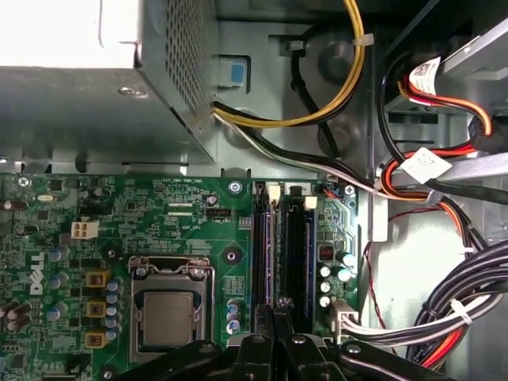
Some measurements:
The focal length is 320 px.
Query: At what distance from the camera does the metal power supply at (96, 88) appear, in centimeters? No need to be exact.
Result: 7cm.
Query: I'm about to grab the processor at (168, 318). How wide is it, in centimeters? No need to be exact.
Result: 3cm.
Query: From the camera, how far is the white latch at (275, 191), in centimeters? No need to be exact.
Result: 18cm.
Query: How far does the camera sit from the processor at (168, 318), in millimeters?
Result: 190mm.
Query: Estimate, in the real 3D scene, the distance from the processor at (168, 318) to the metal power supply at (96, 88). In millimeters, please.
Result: 157mm.
